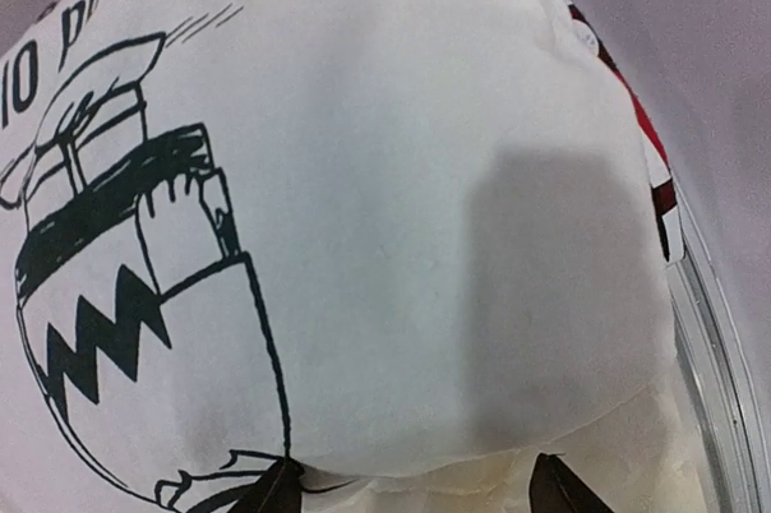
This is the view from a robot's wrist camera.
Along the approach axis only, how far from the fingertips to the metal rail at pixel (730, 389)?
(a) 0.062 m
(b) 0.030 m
a
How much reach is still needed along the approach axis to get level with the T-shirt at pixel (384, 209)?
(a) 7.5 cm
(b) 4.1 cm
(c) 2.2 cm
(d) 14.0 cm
c
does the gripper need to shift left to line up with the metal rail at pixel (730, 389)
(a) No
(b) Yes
a
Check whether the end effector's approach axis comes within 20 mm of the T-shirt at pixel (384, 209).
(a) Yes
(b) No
b
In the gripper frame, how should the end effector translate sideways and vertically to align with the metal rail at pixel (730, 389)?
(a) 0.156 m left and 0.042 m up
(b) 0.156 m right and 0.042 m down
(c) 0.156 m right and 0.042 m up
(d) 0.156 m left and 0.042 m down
b
